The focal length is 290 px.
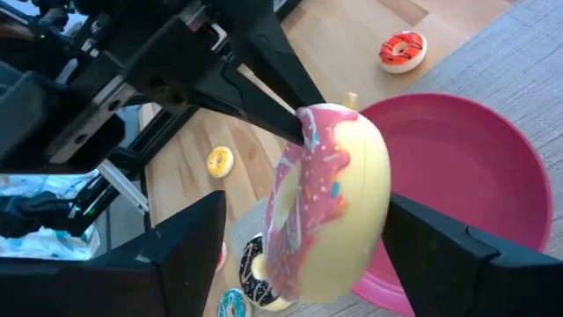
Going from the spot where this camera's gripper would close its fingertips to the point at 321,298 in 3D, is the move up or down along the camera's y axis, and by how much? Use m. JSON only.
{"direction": "down", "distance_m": 0.031}

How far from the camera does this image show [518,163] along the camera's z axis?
224mm

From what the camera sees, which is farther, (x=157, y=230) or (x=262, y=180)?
(x=262, y=180)

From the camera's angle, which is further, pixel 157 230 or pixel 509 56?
pixel 509 56

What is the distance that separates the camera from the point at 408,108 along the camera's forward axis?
0.935ft

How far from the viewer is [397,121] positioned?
0.295 metres

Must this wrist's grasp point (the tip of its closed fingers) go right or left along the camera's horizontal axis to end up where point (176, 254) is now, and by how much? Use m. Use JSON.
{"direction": "left", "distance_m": 0.034}

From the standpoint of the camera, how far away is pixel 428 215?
81mm

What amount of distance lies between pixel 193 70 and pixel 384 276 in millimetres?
241

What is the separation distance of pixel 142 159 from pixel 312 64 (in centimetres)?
41.1

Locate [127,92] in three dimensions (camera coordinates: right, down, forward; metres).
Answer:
(-0.069, -0.029, 0.127)

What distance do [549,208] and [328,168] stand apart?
0.215 m

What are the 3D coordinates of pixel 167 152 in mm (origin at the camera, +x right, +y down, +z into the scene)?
(-228, -12, 576)

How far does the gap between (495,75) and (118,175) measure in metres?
0.599

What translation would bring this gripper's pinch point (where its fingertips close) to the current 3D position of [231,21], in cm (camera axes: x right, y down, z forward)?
(-3.0, -7.4, 0.6)

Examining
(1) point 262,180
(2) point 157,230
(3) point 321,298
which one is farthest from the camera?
(1) point 262,180

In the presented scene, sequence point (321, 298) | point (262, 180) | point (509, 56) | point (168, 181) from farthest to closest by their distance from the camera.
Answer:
point (168, 181) > point (262, 180) > point (509, 56) > point (321, 298)

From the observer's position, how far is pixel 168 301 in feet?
0.202

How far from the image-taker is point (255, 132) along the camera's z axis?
0.439 meters

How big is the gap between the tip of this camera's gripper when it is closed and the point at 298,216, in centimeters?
1.6

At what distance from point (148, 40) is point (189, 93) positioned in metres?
0.025

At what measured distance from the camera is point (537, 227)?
0.674 ft

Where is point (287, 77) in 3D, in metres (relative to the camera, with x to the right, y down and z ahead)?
(0.003, -0.033, 0.115)

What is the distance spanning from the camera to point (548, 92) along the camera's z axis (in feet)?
0.779

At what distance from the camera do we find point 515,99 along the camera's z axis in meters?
0.250

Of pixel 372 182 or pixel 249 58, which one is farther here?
pixel 249 58

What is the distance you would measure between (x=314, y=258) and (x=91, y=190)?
0.743 meters
